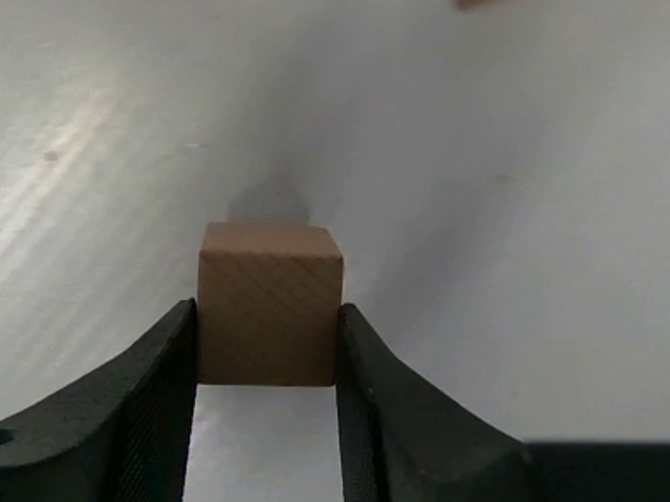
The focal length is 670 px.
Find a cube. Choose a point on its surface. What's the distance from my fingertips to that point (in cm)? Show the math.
Where the fingertips would meet: pixel (266, 315), depth ≈ 14.9 cm
Cube: pixel (270, 278), depth ≈ 14.3 cm
Ahead = object depth - fingertip depth = 14.3 - 14.9 = -0.6 cm
Right of the fingertips ≈ 0.1 cm
Down from the fingertips ≈ -0.9 cm
Distance = sqrt(ahead^2 + right^2 + down^2) = sqrt((-0.6)^2 + 0.1^2 + (-0.9)^2) = 1.1 cm
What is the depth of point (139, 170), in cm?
17.4
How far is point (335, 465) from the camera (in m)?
0.196
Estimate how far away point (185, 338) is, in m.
0.125
